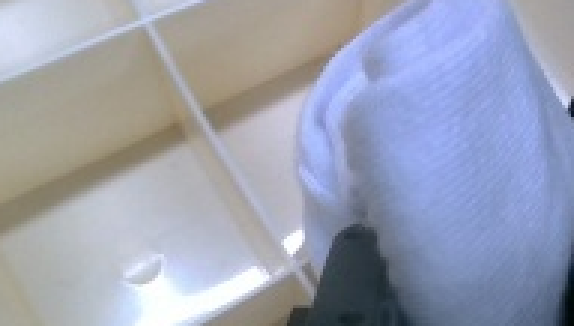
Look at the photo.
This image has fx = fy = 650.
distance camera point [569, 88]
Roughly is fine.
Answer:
0.20 m
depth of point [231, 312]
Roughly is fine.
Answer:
0.14 m
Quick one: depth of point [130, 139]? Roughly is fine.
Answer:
0.19 m
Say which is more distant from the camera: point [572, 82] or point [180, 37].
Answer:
point [572, 82]
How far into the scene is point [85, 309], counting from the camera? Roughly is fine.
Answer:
0.18 m
